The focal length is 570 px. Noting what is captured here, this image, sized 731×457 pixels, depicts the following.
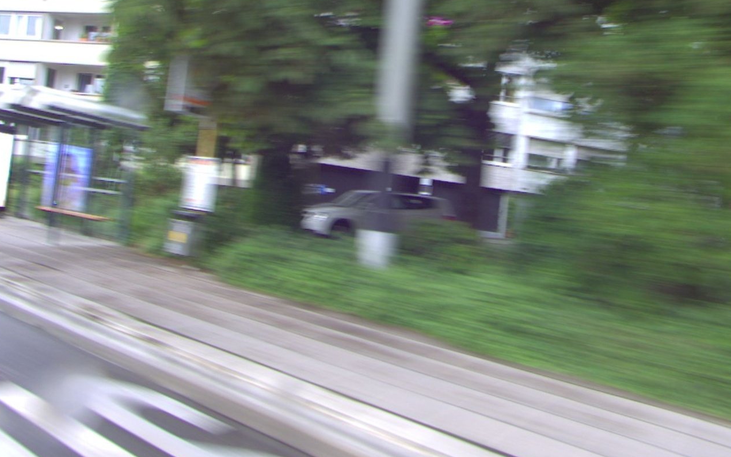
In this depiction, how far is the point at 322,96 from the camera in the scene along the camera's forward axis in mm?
9228

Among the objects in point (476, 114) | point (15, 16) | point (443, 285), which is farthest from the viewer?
point (15, 16)

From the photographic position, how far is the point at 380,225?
860 centimetres

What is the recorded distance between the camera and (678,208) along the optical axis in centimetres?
607

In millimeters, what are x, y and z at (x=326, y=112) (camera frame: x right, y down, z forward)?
(-581, -1694, 8612)

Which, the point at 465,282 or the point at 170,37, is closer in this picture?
the point at 465,282

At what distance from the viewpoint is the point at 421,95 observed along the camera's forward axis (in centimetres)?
946

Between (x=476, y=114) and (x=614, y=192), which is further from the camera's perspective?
(x=476, y=114)

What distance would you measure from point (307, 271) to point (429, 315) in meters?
2.05

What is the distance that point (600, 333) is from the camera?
610cm

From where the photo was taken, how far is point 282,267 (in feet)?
28.2

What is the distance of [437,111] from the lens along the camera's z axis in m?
9.51

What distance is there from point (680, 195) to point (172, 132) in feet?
41.6

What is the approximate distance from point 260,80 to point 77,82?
2965cm

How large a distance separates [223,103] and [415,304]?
16.2 feet

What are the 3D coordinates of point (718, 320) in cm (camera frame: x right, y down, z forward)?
(352, 89, 549)

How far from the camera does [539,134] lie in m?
28.2

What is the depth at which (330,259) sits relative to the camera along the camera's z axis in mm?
8399

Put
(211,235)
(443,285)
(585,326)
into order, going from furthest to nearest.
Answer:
(211,235), (443,285), (585,326)

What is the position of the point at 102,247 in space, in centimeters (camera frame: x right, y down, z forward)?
(-492, 33, 1099)

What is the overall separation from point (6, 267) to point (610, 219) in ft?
26.0

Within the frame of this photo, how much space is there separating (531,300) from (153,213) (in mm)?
8603

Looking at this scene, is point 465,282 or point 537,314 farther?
point 465,282
